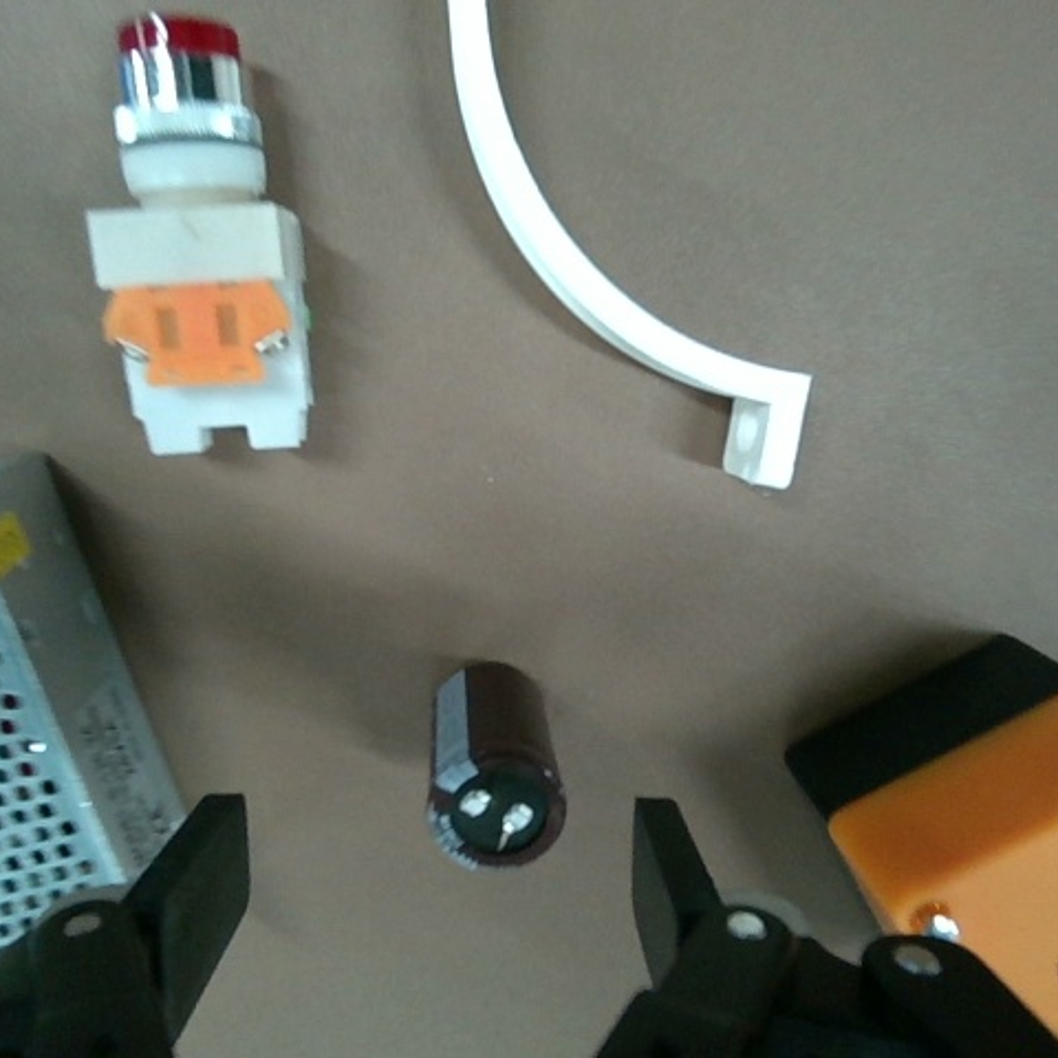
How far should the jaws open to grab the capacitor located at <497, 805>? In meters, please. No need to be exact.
0.03 meters

